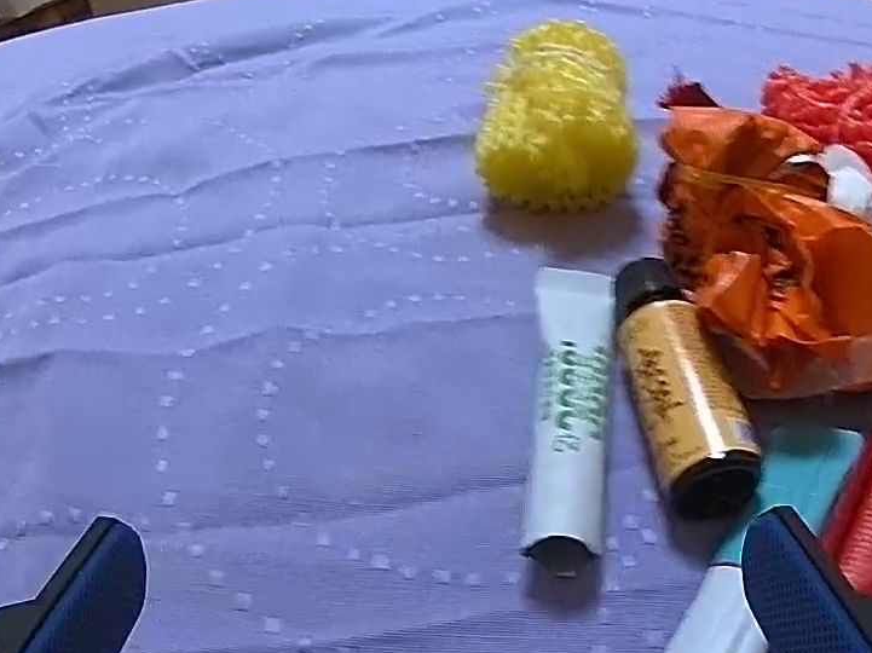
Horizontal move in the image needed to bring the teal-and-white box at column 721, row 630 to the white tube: left.
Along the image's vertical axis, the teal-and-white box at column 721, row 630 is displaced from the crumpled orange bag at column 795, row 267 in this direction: down.
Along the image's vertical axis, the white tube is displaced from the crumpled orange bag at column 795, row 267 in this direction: down.
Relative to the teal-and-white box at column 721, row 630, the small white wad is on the right in the image.
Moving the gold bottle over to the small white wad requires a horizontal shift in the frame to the right.
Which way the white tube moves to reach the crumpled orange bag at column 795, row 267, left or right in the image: right.
